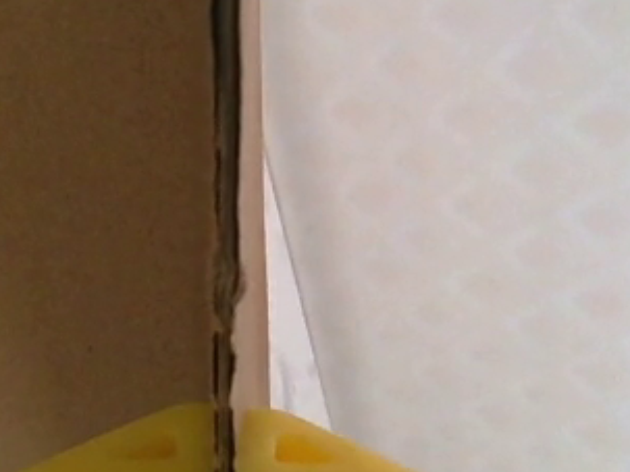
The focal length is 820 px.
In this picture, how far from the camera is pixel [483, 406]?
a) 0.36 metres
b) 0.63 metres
b
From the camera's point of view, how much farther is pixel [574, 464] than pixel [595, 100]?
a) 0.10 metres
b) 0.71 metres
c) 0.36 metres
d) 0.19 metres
d
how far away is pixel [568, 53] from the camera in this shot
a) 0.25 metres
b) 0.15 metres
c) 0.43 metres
c
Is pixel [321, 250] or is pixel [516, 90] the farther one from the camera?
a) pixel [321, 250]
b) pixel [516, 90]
a
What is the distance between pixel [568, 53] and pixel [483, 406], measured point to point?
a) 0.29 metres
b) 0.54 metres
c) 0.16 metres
a
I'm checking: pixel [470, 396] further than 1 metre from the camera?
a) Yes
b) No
b
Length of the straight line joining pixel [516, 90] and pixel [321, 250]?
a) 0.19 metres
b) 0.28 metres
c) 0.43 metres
a
